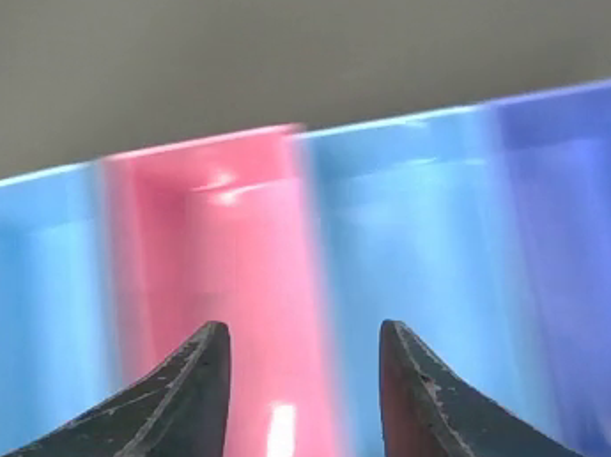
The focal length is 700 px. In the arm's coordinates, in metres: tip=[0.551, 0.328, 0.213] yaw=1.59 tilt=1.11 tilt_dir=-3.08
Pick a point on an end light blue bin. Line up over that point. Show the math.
End light blue bin: at (15, 333)
Spot straight below the gripper: (335, 373)
Error right in the image ≈ -0.148 m
Error up in the image ≈ 0.017 m
Image right, in the arm's axes = (cos(yaw), sin(yaw)) = (cos(1.59), sin(1.59)) = (-0.019, 1.000)
Image up, in the arm's axes = (-sin(yaw), cos(yaw)) = (-1.000, -0.019)
Move = error right * image right + error up * image up = -0.148 * (-0.019, 1.000) + 0.017 * (-1.000, -0.019) = (-0.014, -0.148) m
Goal = tip + move = (0.551, 0.328) + (-0.014, -0.148) = (0.537, 0.180) m
Distance to move = sqrt((-0.014)^2 + (-0.148)^2) = 0.149 m
Lined up already (within 0.02 m)? 0.149 >= 0.02, so no
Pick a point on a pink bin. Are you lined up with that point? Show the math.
Pink bin: at (211, 245)
Spot straight below the gripper: (335, 373)
Error right in the image ≈ -0.060 m
Error up in the image ≈ 0.061 m
Image right, in the arm's axes = (cos(yaw), sin(yaw)) = (cos(1.59), sin(1.59)) = (-0.019, 1.000)
Image up, in the arm's axes = (-sin(yaw), cos(yaw)) = (-1.000, -0.019)
Move = error right * image right + error up * image up = -0.060 * (-0.019, 1.000) + 0.061 * (-1.000, -0.019) = (-0.060, -0.061) m
Goal = tip + move = (0.551, 0.328) + (-0.060, -0.061) = (0.491, 0.267) m
Distance to move = sqrt((-0.060)^2 + (-0.061)^2) = 0.086 m
Lined up (within 0.02 m)? 0.086 >= 0.02, so no
